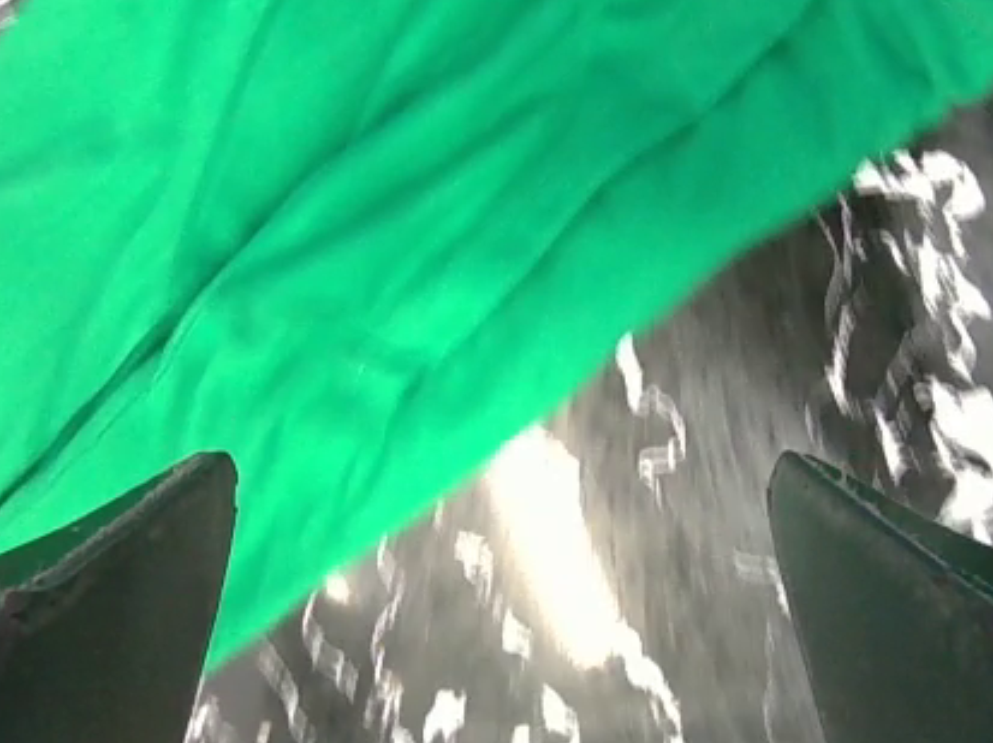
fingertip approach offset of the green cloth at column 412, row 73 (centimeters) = 15.3
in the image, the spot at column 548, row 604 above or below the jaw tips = below
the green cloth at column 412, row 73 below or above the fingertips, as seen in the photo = above
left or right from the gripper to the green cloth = left
